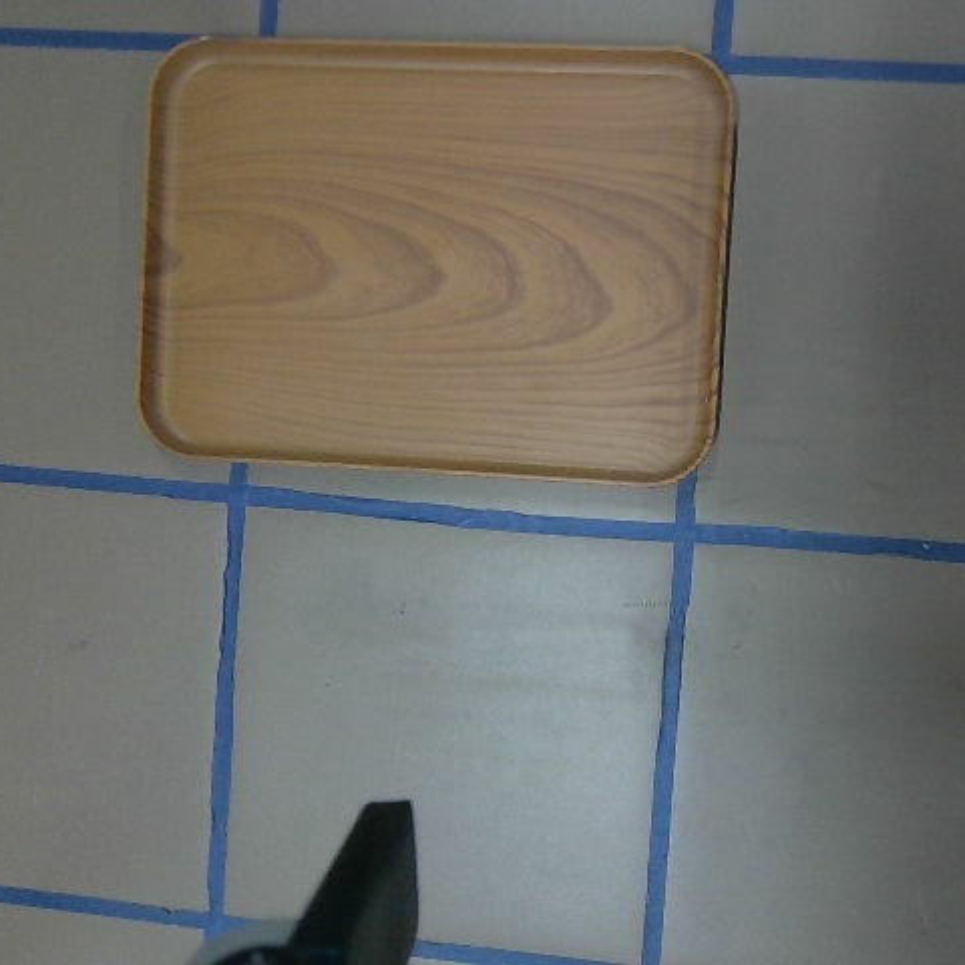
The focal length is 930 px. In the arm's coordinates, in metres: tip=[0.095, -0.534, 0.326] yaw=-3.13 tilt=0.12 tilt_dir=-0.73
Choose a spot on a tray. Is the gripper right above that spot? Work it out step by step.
Tray: at (435, 256)
Spot straight below the gripper: (700, 580)
Error right in the image ~ -0.137 m
Error up in the image ~ 0.171 m
Image right, in the arm's axes = (cos(yaw), sin(yaw)) = (cos(-3.13), sin(-3.13)) = (-1.000, -0.012)
Image up, in the arm's axes = (-sin(yaw), cos(yaw)) = (0.012, -1.000)
Move = error right * image right + error up * image up = -0.137 * (-1.000, -0.012) + 0.171 * (0.012, -1.000) = (0.139, -0.169) m
New position = tip + move = (0.095, -0.534) + (0.139, -0.169) = (0.234, -0.703) m
Distance to move = sqrt(0.139**2 + (-0.169)**2) = 0.219 m
Lined up (within 0.02 m)? 0.219 >= 0.02, so no
